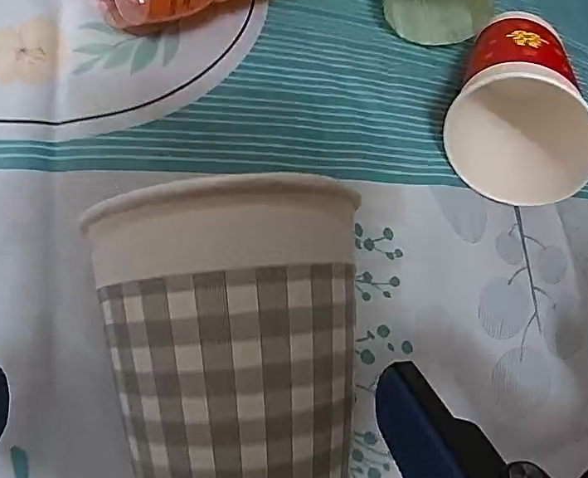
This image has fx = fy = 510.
Estimate the distance from the camera to point (560, 387). I need it in m. Roughly is fine. Answer in JSON. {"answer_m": 0.22}
How much depth separates point (396, 452) from point (236, 162)? I need it in m. Roughly is fine. Answer in JSON. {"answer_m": 0.07}
How far off is point (364, 126) from whoever took this picture? I need it in m. Roughly is fine. Answer in JSON. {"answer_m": 0.21}
What's the z-distance of point (503, 44) from the camera? I need it in m. Roughly is fine. Answer in JSON. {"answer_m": 0.20}
Estimate the distance from the camera to point (379, 363). I need it in m. Roughly is fine. Answer in JSON. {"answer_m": 0.18}
What distance is there between point (236, 162) and point (319, 96)? I need it in m. Roughly is fine. Answer in JSON. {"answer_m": 0.05}
the depth at point (319, 96)? I need it in m. Roughly is fine. Answer in JSON. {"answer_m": 0.21}
